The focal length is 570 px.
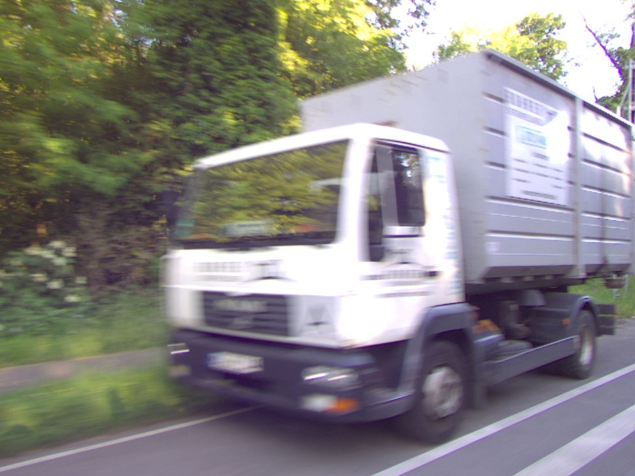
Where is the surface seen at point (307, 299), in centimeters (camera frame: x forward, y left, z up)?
(406, 7, -42)

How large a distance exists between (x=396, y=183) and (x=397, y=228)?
2.64 feet

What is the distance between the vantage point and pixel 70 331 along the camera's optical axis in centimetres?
887

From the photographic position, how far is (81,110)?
37.9 ft

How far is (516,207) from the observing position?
5.76 m

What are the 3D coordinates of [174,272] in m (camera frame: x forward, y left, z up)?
(5.22, 1.33, -0.31)

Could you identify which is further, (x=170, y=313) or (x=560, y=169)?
(x=560, y=169)

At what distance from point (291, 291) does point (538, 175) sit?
128 inches

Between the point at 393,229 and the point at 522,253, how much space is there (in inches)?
82.1

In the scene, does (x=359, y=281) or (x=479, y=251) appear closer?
(x=359, y=281)

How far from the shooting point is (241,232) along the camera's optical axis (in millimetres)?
4703

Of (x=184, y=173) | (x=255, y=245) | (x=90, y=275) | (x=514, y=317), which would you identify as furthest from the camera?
(x=90, y=275)

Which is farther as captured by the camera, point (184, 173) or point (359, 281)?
point (184, 173)

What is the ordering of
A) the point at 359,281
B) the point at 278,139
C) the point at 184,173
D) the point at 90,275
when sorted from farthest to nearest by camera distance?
1. the point at 90,275
2. the point at 184,173
3. the point at 278,139
4. the point at 359,281

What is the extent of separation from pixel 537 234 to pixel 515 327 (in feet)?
3.23

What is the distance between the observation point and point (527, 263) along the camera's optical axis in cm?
596

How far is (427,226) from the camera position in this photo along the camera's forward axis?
4.59 metres

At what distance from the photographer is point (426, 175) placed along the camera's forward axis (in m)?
4.70

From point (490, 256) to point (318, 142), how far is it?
2.00 metres

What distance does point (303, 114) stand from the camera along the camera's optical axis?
6809 mm

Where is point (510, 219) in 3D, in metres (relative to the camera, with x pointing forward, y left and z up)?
(5.66, -1.78, 0.17)

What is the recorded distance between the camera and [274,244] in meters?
4.34

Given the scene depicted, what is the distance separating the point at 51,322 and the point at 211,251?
5.73 meters
